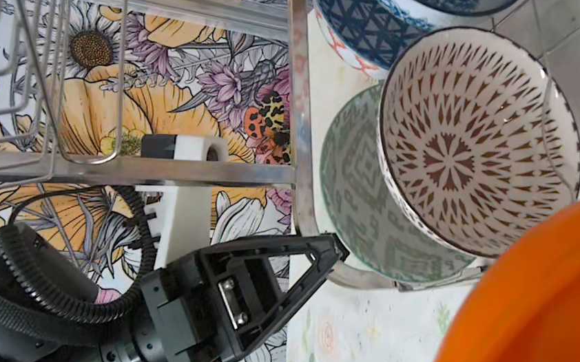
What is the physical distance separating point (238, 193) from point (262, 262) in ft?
1.850

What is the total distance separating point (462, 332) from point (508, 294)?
0.037 ft

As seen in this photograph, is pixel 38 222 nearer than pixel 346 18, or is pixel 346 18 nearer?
pixel 346 18

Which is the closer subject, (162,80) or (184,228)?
(184,228)

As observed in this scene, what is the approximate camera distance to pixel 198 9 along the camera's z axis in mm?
829

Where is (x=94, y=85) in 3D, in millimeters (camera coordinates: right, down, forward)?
(-279, -138, 806)

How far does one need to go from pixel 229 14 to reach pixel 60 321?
2.066 feet

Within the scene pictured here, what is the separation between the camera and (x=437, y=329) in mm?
401

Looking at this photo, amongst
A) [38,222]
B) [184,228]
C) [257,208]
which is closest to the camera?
[184,228]

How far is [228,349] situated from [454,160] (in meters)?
0.165

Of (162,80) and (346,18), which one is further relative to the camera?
(162,80)

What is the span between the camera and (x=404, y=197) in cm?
22.3

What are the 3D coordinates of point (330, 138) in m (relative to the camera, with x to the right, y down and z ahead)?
(0.026, -0.023, 0.274)

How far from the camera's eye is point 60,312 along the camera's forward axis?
312 millimetres

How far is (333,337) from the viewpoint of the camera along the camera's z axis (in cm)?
63.0

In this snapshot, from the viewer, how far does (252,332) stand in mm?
296

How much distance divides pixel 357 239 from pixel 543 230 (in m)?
0.194

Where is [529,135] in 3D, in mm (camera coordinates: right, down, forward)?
(136, -23, 238)

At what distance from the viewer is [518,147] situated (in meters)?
0.242

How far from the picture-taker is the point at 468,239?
21.7 centimetres

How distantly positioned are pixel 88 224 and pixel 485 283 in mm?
789

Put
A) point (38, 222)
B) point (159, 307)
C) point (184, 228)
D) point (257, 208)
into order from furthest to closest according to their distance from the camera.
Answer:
point (257, 208)
point (38, 222)
point (184, 228)
point (159, 307)

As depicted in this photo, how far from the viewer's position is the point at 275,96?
2.905ft
